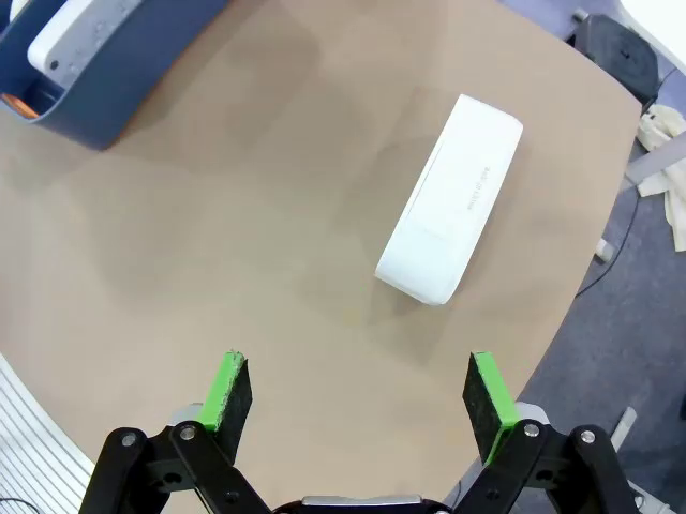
Question: Give the depth of the desk at pixel (269, 246) relative to the camera. No need to be exact. Say it as you would aloud.
Answer: thirty centimetres

Question: Give the depth of the spot at pixel (323, 423) relative to the camera. No need to be exact. Say it as you would aloud.
Answer: twenty-eight centimetres

Question: Give the depth of the spot at pixel (192, 436) relative to the camera. No need to be exact. Say it as you would aloud.
Answer: nine centimetres

